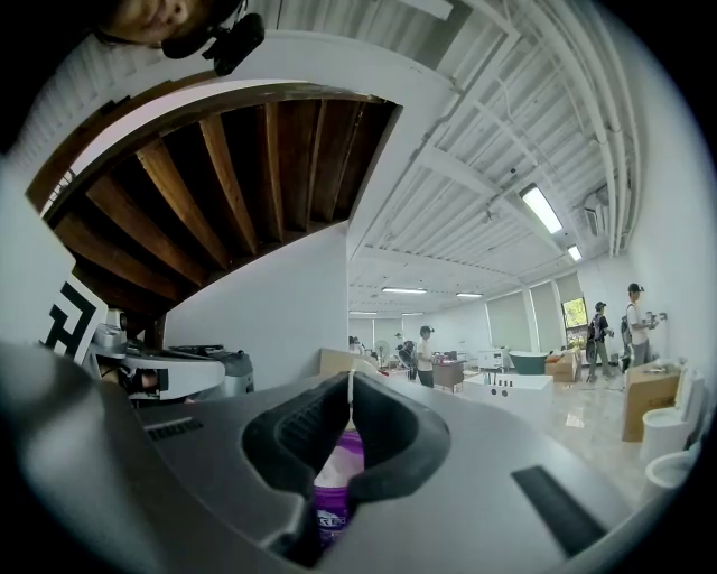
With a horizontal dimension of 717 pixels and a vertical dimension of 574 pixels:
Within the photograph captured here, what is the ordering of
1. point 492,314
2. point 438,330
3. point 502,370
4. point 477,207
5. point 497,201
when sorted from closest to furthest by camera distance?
point 497,201 < point 477,207 < point 502,370 < point 492,314 < point 438,330

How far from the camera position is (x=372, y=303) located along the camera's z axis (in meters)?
4.854

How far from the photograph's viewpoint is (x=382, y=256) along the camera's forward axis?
2.623m

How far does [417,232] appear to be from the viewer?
220.3 cm

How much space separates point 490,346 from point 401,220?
455.5 centimetres

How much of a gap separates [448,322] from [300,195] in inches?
216.86

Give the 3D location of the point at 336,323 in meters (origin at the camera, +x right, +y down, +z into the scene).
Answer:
(-0.173, 0.312, 1.587)

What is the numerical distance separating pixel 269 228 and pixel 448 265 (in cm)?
314.9

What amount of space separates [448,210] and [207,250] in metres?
2.379

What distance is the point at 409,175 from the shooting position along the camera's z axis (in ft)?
3.591

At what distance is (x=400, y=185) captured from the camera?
119.4 cm

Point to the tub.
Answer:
(336, 482)

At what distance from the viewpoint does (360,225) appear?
1718 millimetres

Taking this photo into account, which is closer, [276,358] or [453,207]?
[276,358]

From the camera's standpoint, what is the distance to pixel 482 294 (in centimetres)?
419.9

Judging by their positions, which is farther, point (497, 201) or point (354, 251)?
point (354, 251)

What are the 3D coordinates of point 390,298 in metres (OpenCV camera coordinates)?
(0.997, 0.225, 4.659)

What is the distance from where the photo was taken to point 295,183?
1.029m
